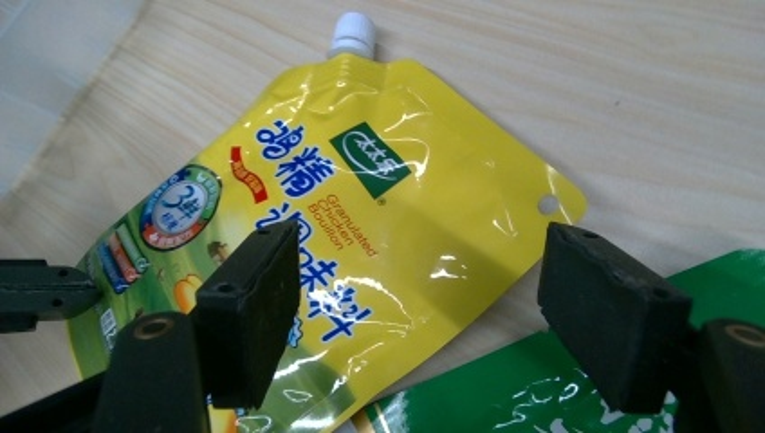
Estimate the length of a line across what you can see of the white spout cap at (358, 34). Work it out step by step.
Physical size ≈ 2.0 cm
Endpoints: (332, 33), (375, 35)
Apparent size = √((375 - 332)² + (35 - 33)²) = 43 px
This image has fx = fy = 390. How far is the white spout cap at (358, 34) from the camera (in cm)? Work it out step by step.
Distance from the camera = focal length × physical size / apparent size = 390 × 2.0 / 43 = 18.1 cm
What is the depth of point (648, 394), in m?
0.069
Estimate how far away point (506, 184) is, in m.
0.143
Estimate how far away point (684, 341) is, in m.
0.066
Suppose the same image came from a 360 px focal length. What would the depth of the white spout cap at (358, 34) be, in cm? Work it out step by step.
Distance from the camera = focal length × physical size / apparent size = 360 × 2.0 / 43 = 16.7 cm
